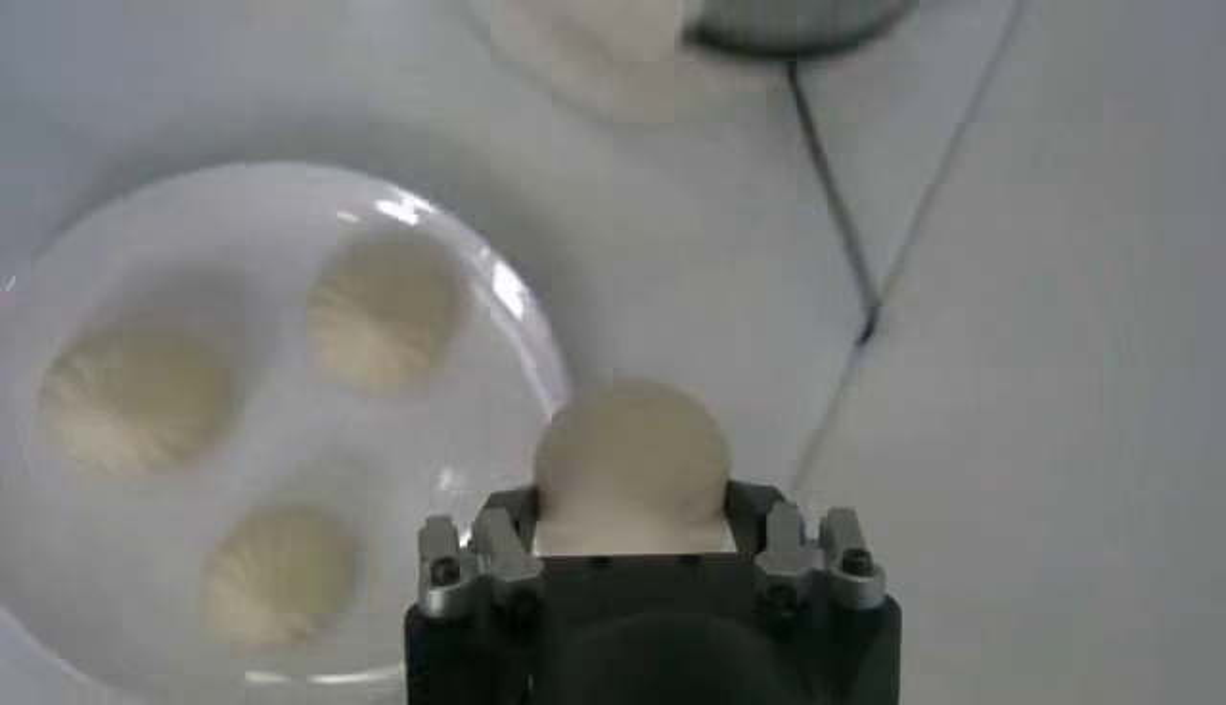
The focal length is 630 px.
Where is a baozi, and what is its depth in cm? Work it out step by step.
Position in the image: (631, 464)
Endpoints: (535, 467), (730, 467)
Size in the image = 730 − 535 = 195 px
Real size ≈ 7.3 cm
Distance = focal length × real size / size in the image = 630 × 7.3 / 195 = 23.6 cm
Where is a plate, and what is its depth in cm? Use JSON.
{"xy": [508, 307], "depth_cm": 39.6}
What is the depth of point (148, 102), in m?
0.337
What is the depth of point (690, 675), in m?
0.124
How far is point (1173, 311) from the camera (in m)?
0.628
